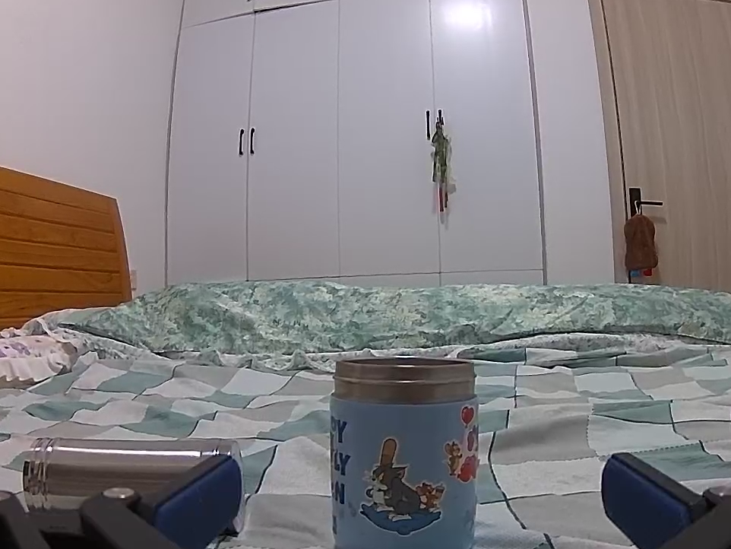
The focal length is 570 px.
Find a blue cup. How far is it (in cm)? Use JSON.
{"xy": [403, 464], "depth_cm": 26.8}
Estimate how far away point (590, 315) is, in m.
1.123
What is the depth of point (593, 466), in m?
0.447
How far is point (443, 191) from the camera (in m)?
2.322
